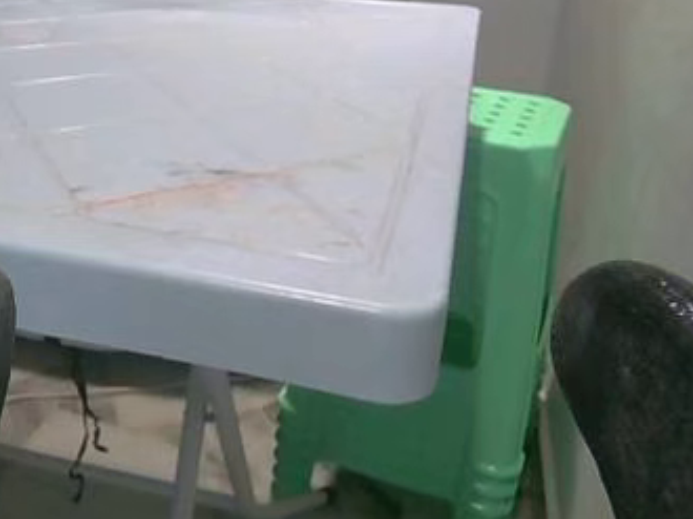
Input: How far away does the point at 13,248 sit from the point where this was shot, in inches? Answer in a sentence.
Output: The point at 13,248 has a depth from the camera of 13.2 in.
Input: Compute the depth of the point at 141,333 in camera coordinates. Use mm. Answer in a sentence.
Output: The point at 141,333 sits 339 mm from the camera.
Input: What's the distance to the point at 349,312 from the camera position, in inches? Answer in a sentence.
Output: The point at 349,312 has a depth from the camera of 12.8 in.
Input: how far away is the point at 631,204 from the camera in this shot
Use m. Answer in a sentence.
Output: The distance between the lens and the point at 631,204 is 1.052 m.
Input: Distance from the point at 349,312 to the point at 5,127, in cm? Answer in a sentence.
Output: The segment joining the point at 5,127 and the point at 349,312 has a length of 26.4 cm.
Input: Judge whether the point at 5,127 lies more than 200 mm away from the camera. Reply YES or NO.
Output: YES.
